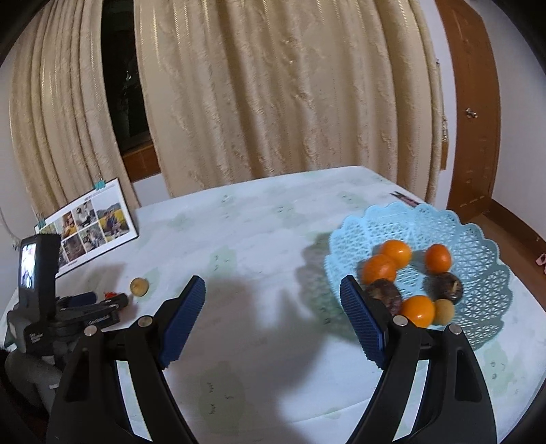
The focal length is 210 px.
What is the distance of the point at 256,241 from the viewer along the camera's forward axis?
32.3cm

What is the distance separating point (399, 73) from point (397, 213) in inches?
30.38

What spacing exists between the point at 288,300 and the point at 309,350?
0.07 meters

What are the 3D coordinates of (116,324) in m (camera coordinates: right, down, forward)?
(-0.207, 0.135, 0.203)

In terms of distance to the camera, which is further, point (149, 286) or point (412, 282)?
point (149, 286)

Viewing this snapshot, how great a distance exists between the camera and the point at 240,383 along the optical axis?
0.464 ft

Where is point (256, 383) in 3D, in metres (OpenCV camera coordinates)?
(-0.012, 0.135, 0.141)

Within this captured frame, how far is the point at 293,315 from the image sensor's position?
0.657 ft

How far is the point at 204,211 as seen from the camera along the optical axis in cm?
44.3

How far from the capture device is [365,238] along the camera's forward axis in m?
0.24

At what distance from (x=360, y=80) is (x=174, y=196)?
77.6 centimetres

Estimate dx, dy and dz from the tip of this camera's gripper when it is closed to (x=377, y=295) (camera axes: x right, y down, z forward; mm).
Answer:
(85, 21, 19)

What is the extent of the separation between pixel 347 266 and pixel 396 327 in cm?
15.1

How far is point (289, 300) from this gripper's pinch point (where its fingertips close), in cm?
10.2

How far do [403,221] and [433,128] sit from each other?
78.3 cm

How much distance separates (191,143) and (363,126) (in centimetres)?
61.8

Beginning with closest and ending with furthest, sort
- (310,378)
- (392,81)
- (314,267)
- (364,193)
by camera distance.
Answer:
(310,378)
(314,267)
(364,193)
(392,81)

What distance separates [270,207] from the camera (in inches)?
16.13

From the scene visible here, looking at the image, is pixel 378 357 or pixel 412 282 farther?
pixel 412 282

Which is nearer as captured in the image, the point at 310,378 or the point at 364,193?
the point at 310,378

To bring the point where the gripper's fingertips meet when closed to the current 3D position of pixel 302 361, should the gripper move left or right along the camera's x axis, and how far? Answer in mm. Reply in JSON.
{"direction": "right", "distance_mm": 27}

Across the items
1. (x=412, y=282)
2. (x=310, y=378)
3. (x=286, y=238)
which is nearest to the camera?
(x=310, y=378)

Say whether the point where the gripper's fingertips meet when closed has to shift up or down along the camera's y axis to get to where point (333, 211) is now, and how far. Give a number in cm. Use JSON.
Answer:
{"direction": "up", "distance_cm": 5.8}

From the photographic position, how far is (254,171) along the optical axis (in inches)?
29.27

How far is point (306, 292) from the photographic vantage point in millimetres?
222

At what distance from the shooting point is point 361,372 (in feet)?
0.43

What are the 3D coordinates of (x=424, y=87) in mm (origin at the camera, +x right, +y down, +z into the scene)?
(641, -569, 551)
